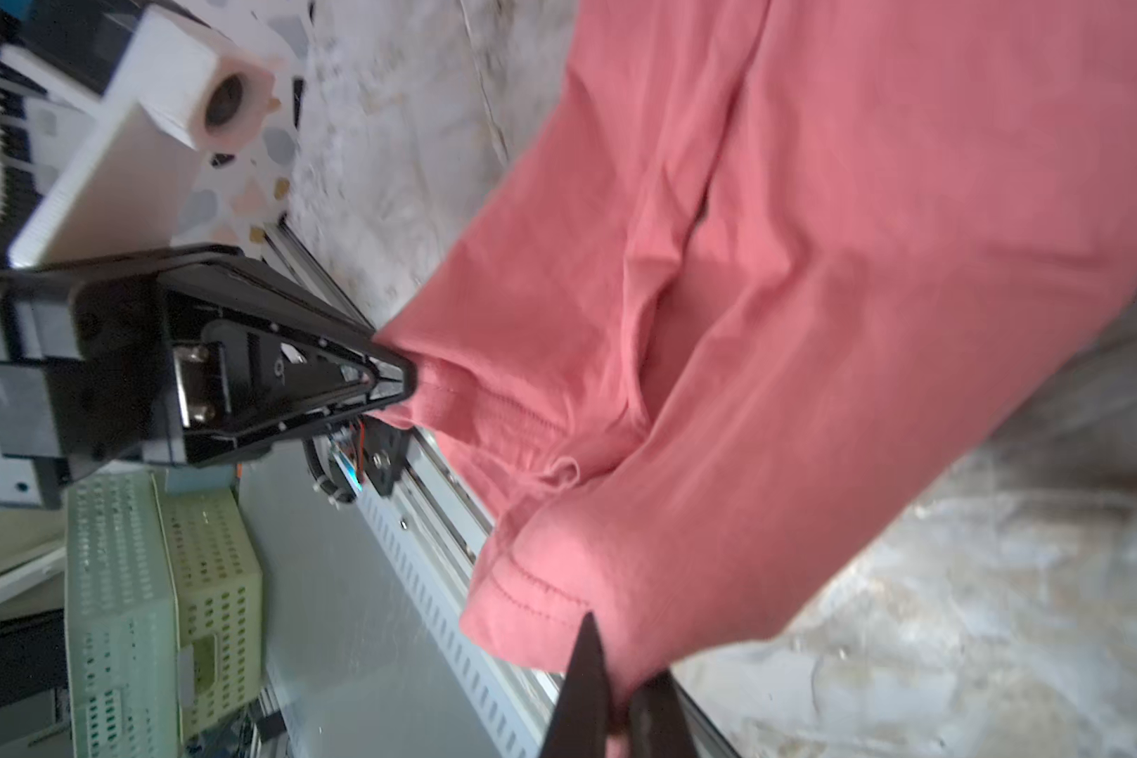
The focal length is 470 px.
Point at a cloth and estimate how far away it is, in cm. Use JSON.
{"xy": [840, 200], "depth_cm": 15.6}
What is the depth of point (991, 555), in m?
0.14
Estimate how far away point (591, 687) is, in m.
0.07
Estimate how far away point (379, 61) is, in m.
0.39
